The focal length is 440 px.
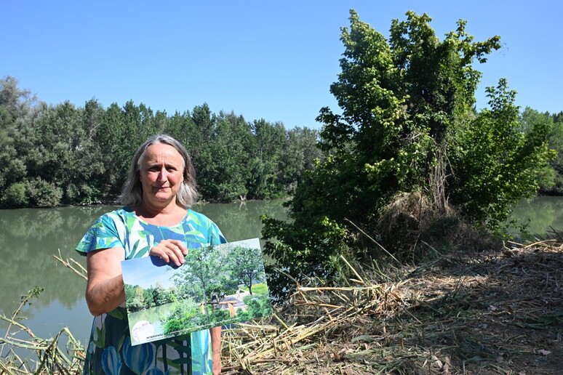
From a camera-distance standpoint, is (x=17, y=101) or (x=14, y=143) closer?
(x=14, y=143)

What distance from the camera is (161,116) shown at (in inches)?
1761

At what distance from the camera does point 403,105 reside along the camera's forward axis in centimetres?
1034

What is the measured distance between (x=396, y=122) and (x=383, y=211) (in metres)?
2.14

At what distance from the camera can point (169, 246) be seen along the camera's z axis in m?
1.56

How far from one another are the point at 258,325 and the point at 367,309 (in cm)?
86

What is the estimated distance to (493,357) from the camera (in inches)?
106

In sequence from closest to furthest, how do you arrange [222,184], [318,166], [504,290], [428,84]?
[504,290], [428,84], [318,166], [222,184]

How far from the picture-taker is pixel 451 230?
8.14 m

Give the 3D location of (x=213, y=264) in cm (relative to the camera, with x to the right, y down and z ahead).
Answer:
(-26, 29, 166)

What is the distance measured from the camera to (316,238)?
406 inches

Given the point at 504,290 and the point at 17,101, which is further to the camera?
the point at 17,101

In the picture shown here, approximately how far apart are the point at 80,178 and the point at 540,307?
39.4 metres

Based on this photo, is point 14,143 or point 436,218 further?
point 14,143

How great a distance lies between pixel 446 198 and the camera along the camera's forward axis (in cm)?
1083

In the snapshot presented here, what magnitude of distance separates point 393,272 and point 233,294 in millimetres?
3633

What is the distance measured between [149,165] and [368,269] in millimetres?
4731

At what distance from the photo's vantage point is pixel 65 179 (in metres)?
36.8

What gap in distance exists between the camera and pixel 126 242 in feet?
5.49

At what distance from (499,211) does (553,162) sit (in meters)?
35.4

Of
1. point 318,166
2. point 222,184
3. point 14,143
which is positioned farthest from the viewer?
point 222,184

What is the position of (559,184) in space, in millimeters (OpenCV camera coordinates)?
(25869, -304, 41219)

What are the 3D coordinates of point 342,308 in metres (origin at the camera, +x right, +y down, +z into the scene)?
(0.49, 0.97, 3.56)
